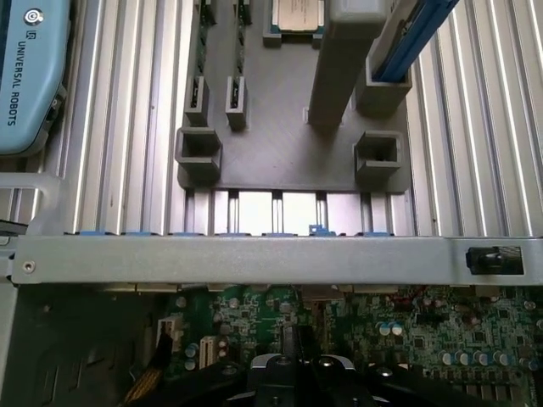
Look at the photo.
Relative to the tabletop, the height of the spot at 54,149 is 0.0 centimetres.
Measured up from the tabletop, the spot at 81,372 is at 11.2 centimetres.
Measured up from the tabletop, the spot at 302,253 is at 17.0 centimetres.
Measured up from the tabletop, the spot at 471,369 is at 2.1 centimetres.
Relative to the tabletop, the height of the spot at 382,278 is 17.0 centimetres.
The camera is 28.7 centimetres above the tabletop.
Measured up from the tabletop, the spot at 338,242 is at 17.0 centimetres.
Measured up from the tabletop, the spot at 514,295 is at 2.2 centimetres.
